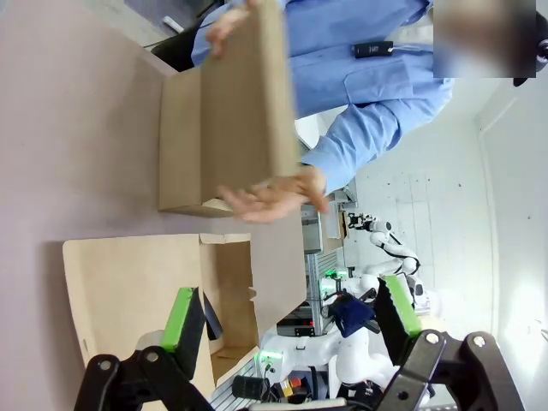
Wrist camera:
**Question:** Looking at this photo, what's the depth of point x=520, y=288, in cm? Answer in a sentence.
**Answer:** Point x=520, y=288 appears at a camera distance of 256.2 centimetres.

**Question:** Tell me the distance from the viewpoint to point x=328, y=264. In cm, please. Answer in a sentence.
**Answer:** The depth of point x=328, y=264 is 256.1 centimetres.

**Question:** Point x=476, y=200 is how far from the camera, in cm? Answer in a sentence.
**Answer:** Point x=476, y=200 is at a depth of 316.2 centimetres.

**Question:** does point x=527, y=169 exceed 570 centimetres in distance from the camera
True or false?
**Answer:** False.

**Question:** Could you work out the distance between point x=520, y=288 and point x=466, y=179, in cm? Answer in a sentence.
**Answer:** A string stretched from point x=520, y=288 to point x=466, y=179 would measure 144.5 centimetres.

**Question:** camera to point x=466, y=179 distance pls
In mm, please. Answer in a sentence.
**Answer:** The depth of point x=466, y=179 is 3223 millimetres.

